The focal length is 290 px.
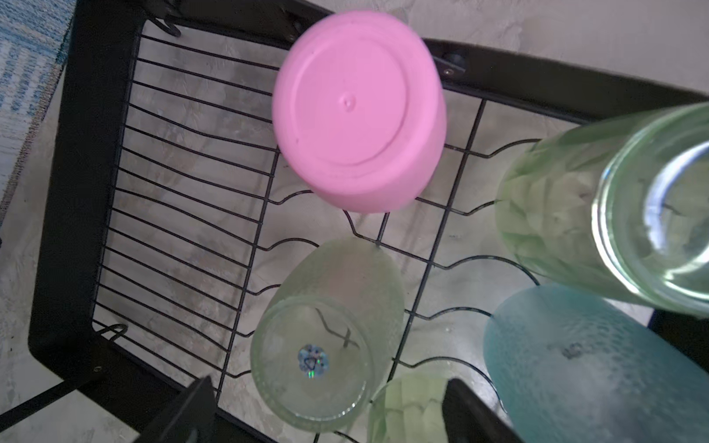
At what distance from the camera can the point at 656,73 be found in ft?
0.65

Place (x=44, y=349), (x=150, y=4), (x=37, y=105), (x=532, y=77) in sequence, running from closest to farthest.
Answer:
(x=532, y=77) → (x=150, y=4) → (x=44, y=349) → (x=37, y=105)

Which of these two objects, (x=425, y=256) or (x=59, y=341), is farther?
(x=59, y=341)

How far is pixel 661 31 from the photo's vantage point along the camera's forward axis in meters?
0.20

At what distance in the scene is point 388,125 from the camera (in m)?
0.10

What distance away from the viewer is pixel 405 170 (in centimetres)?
10.4

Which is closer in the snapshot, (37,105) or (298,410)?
(298,410)

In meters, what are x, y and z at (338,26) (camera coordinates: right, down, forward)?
(-0.006, -0.062, 0.102)

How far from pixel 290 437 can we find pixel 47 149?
0.37 m

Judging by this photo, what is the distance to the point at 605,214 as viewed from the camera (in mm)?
108

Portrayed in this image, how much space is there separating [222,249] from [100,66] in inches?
6.23

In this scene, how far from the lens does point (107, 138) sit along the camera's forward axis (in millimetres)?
228

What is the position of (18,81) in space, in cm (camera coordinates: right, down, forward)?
(-34.9, -13.6, 27.4)

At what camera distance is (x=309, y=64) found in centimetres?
10.3

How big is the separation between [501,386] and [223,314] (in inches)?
8.19

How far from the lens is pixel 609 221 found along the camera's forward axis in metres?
0.11

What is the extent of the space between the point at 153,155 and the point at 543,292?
0.32 meters

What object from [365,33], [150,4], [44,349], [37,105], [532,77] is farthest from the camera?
[37,105]

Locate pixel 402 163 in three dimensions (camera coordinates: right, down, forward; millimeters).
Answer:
(16, -19, 102)

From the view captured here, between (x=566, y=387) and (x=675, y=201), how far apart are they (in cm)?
7.2

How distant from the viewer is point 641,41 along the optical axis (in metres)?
0.20

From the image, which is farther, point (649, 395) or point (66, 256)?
point (66, 256)

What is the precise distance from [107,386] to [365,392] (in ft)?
0.76
